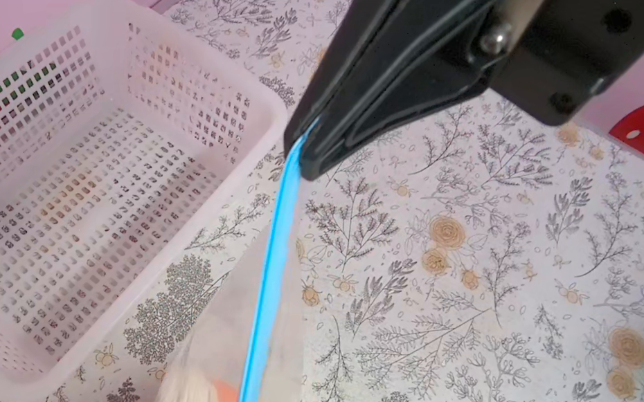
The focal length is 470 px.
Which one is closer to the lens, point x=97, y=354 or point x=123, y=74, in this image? Point x=97, y=354 is in front.
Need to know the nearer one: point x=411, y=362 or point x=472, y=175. The closer one is point x=411, y=362.
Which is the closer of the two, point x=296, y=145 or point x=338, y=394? Point x=296, y=145 sits closer.
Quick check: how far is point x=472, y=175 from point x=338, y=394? Looks like 0.304 meters.
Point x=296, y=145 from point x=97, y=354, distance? Estimated: 0.376 meters.
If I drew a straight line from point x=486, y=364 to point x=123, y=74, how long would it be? roughly 0.492 meters
